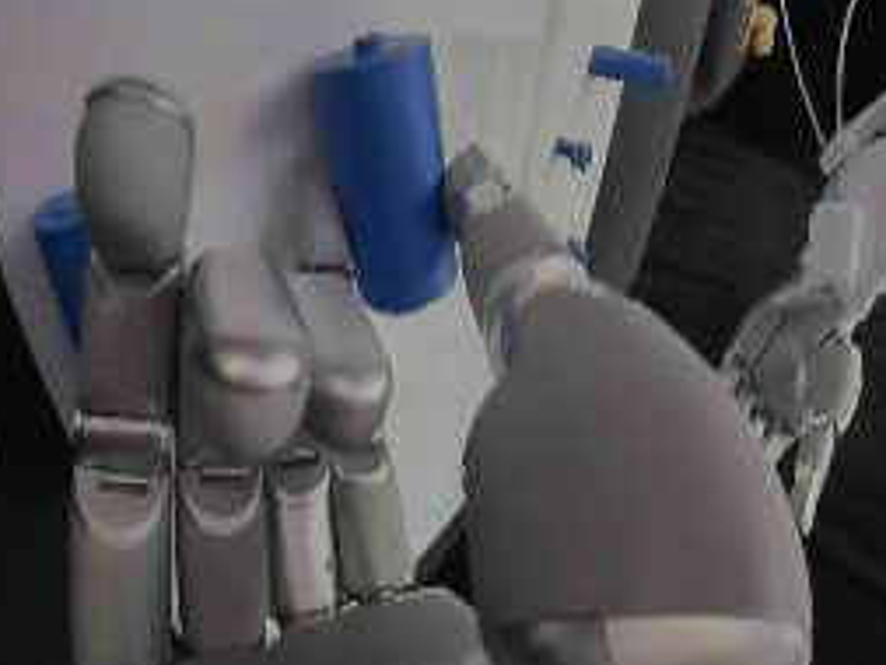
From this photo, how wide is the blue cylinder? Answer in a sentence.
I'd put it at 3.2 cm.
